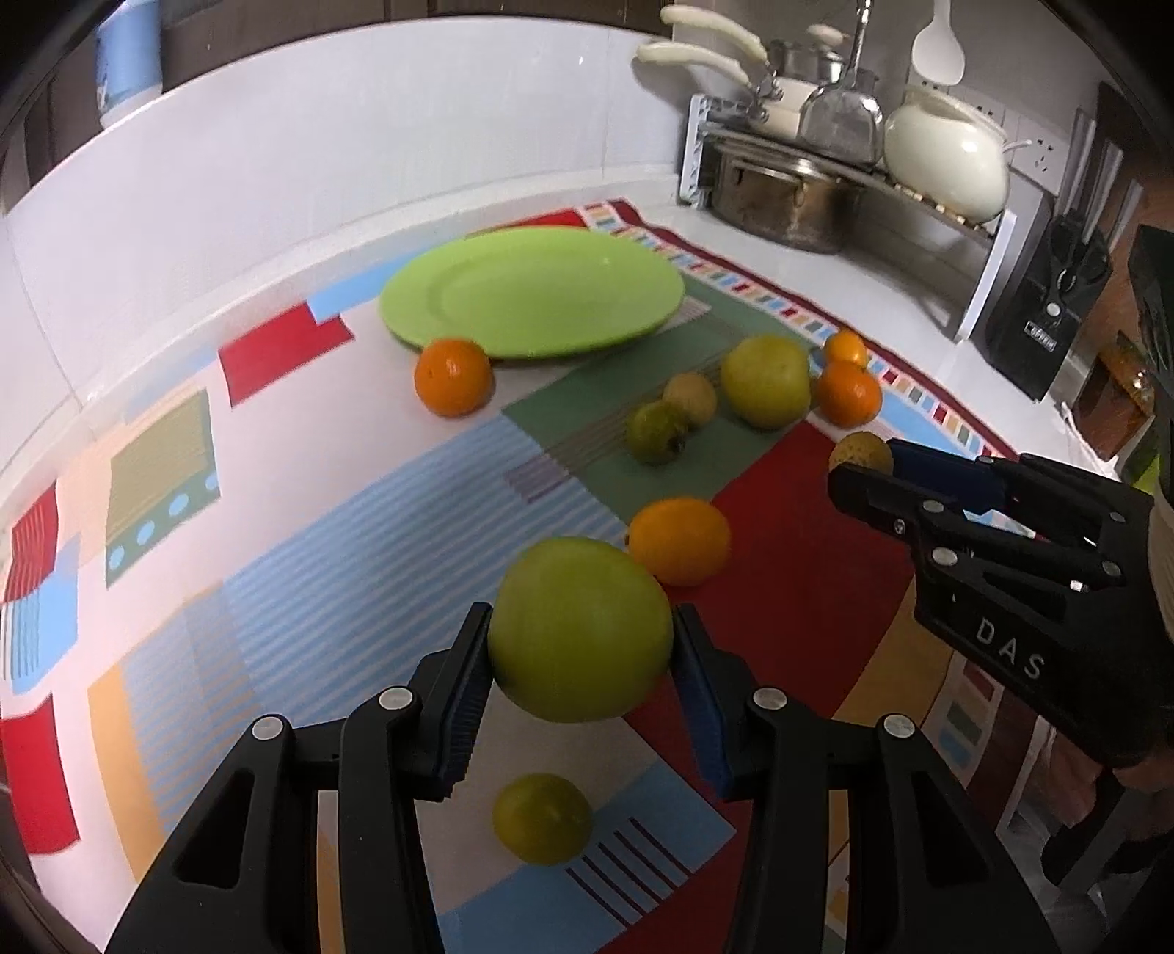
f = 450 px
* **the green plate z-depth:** 311 millimeters
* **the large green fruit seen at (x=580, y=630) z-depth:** 86 millimeters
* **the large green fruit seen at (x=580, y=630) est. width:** 40 millimeters
